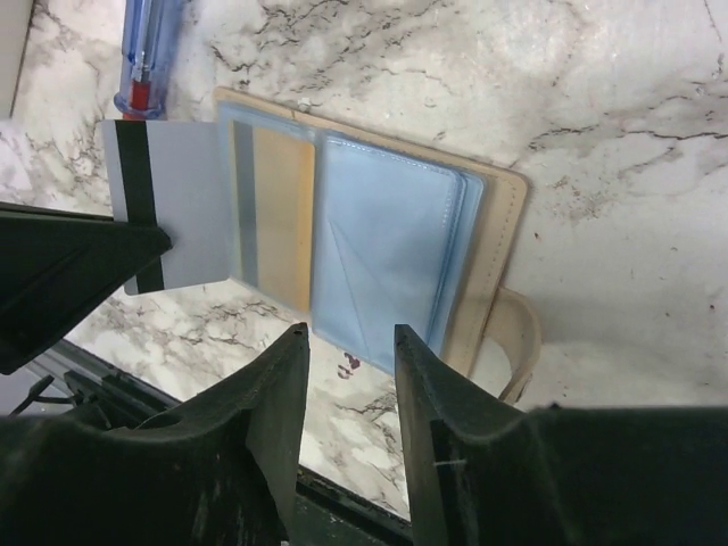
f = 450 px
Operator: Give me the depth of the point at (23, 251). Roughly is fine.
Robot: It's roughly 183 millimeters from the lens.
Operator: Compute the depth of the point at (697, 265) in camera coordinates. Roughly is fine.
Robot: 124 millimeters, roughly.
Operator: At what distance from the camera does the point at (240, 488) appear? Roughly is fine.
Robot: About 71 millimeters from the camera.
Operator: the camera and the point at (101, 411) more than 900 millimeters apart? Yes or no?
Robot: No.
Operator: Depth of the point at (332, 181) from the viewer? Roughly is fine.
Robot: Around 178 millimeters.
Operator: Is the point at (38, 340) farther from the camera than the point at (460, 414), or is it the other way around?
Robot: The point at (38, 340) is farther.
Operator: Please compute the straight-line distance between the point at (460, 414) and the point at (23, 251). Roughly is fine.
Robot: Looks like 195 millimeters.
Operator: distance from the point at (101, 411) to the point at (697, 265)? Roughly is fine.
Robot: The distance is about 518 millimeters.
